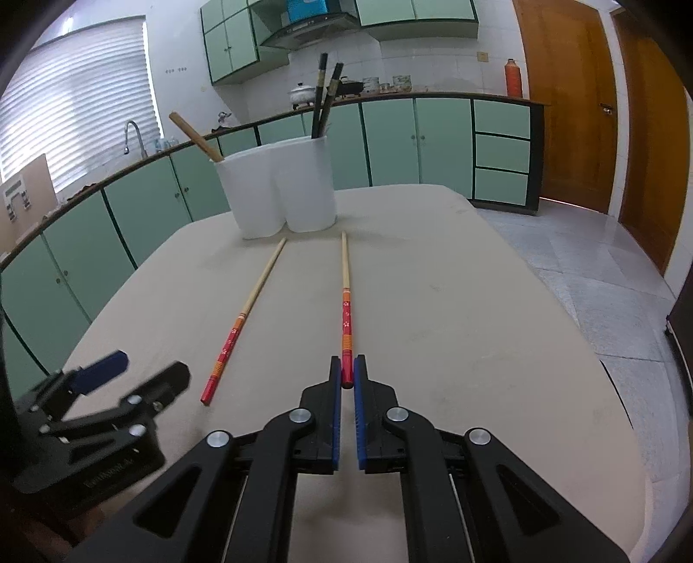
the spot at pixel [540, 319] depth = 16.6 cm
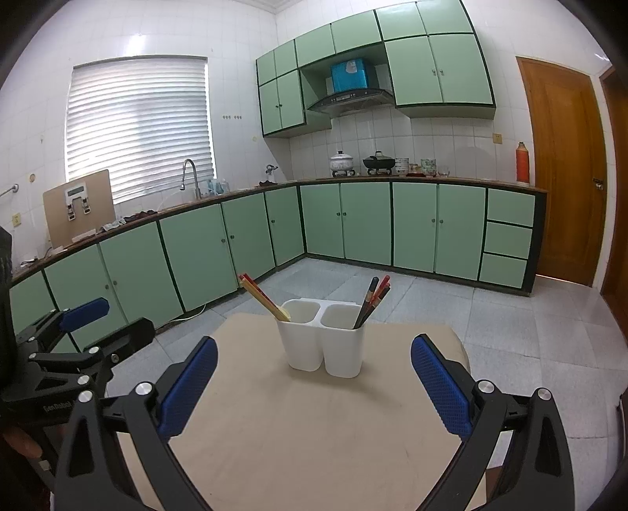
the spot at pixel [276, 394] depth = 38.3 cm
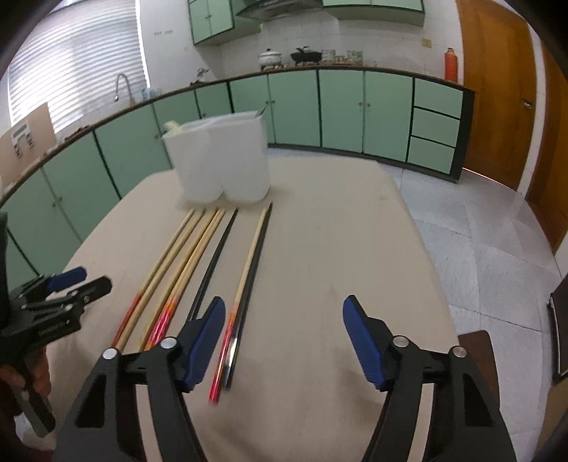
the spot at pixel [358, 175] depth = 34.7 cm
